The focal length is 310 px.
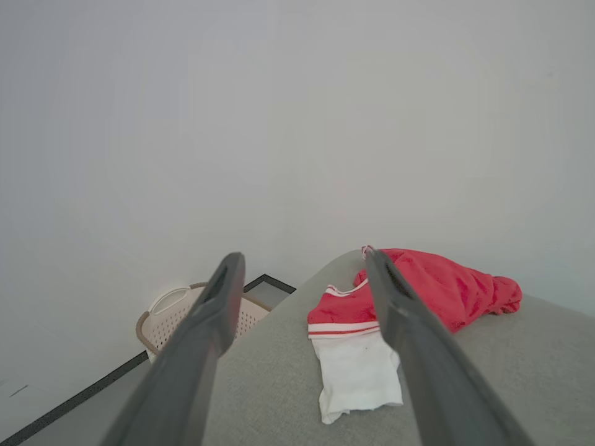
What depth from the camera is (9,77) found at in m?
0.422

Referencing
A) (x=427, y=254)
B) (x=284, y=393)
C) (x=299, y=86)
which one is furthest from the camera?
(x=299, y=86)

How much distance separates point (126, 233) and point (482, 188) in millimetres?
738

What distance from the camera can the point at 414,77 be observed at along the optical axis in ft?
2.025

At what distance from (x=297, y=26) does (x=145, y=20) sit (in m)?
0.357

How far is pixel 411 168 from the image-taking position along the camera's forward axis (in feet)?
2.233

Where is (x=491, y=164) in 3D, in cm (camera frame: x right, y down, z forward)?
(38.5, -11.6, 58.6)

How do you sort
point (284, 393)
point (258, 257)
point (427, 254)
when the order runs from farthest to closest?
1. point (258, 257)
2. point (427, 254)
3. point (284, 393)

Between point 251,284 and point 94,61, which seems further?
point 251,284

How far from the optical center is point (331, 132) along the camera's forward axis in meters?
0.769

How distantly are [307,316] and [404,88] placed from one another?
0.524 meters

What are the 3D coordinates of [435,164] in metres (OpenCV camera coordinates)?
(0.299, -0.127, 0.648)

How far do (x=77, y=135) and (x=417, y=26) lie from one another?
0.666 metres

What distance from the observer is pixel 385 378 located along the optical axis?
0.949 feet

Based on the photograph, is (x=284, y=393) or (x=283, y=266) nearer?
(x=284, y=393)

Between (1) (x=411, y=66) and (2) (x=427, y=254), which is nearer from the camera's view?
(2) (x=427, y=254)

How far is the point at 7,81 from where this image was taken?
0.422 meters

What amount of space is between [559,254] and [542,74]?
34.0cm

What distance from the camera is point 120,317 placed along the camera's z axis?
2.220 ft

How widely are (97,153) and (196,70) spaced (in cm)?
27.0

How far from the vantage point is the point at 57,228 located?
531 mm

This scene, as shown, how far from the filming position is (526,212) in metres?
0.577

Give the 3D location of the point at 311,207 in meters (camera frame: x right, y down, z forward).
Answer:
(0.041, -0.045, 0.884)
